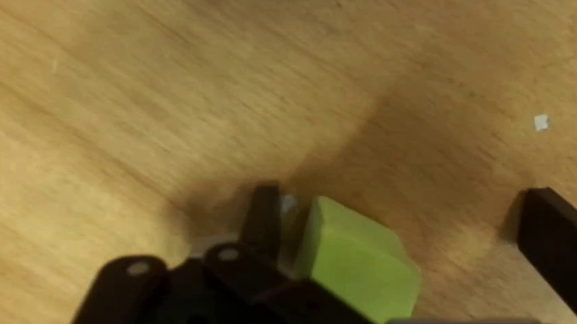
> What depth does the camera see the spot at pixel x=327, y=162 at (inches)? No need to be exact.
6 inches.
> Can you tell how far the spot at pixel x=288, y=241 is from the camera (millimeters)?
164 millimeters.
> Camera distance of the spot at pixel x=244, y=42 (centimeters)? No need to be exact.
15 centimeters.
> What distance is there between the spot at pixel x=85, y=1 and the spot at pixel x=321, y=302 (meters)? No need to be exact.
0.11 meters.
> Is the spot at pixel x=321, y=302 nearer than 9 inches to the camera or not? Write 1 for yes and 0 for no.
1
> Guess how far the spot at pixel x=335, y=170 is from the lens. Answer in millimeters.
158 millimeters.
